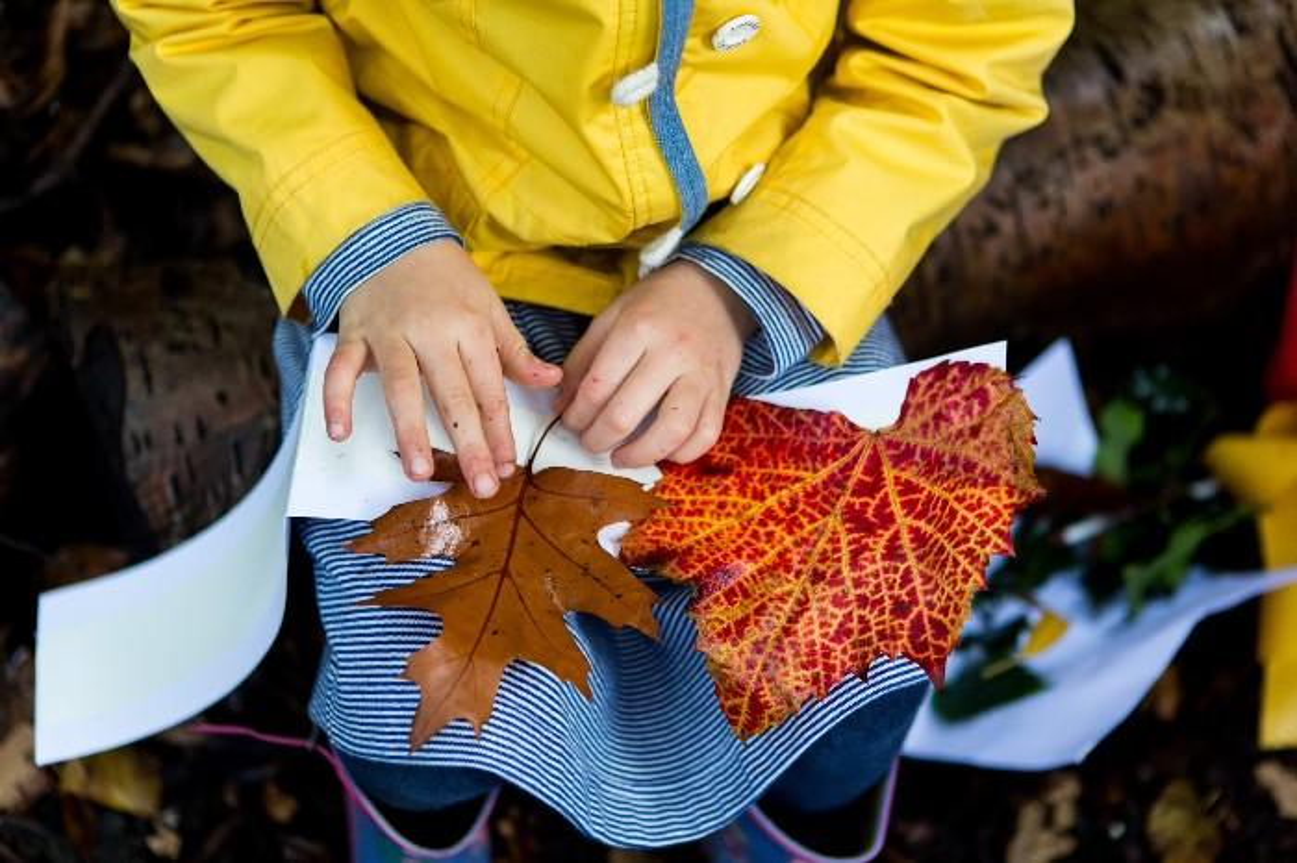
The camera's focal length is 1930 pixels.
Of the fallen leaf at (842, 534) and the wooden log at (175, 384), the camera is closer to the fallen leaf.
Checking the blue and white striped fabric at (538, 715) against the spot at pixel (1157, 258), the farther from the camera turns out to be the spot at pixel (1157, 258).
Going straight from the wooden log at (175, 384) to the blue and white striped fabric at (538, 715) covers 33.4 centimeters.
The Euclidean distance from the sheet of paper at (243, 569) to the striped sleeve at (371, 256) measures 19.2 centimeters.
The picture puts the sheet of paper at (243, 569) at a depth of 98.7 centimeters.
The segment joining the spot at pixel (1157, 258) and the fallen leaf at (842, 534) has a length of 48.2 centimeters.
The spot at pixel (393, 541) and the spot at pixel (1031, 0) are 39.5 centimeters apart.
